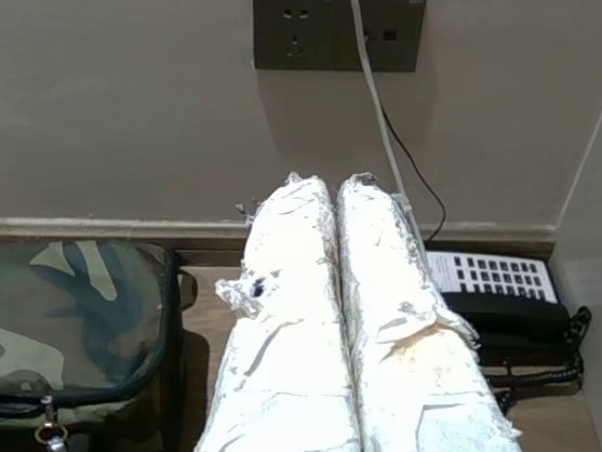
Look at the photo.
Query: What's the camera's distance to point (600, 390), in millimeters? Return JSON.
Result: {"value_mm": 830}
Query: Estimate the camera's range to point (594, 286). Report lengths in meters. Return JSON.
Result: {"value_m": 0.850}
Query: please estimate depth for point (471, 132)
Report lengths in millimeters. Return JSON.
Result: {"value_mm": 859}
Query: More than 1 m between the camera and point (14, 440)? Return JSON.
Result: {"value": false}
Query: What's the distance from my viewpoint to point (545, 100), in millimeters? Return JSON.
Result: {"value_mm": 828}
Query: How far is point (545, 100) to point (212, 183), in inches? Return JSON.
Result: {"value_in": 16.5}
